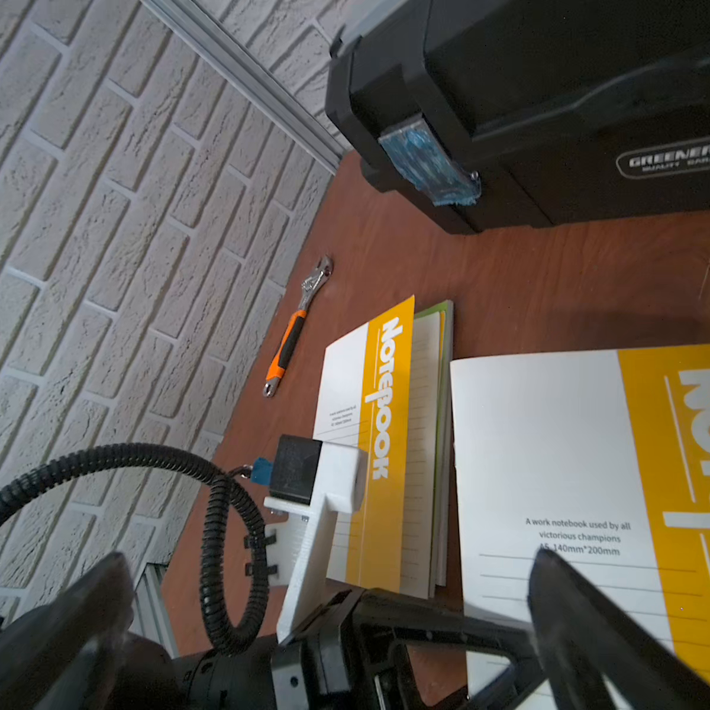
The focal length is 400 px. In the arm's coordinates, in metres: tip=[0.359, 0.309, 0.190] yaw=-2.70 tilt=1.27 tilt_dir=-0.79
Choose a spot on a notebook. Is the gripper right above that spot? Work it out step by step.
Notebook: pixel (638, 460)
Where the gripper would land: (614, 628)
Offset right in the picture ≈ 0.045 m
Offset up in the picture ≈ 0.055 m
Picture right, in the arm's axes = (cos(yaw), sin(yaw)) = (cos(-2.70), sin(-2.70)) = (-0.904, -0.427)
Picture up, in the arm's axes = (-sin(yaw), cos(yaw)) = (0.427, -0.904)
Move = offset right × picture right + offset up × picture up = 0.045 × (-0.904, -0.427) + 0.055 × (0.427, -0.904) = (-0.017, -0.069) m
New position = tip + move = (0.359, 0.309) + (-0.017, -0.069) = (0.342, 0.240) m
Length of the move = √((-0.017)² + (-0.069)²) = 0.071 m
Lined up (within 0.02 m)? 0.071 ≥ 0.02, so no
